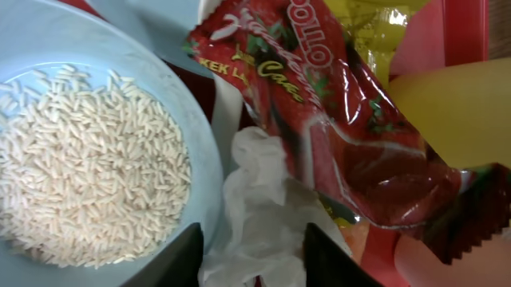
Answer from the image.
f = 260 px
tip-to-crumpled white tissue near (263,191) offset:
Right: 4 mm / up: 20 mm / back: 1 mm
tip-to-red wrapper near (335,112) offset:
Right: 24 mm / up: 47 mm / forward: 1 mm
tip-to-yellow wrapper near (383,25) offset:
Right: 51 mm / up: 70 mm / forward: 42 mm
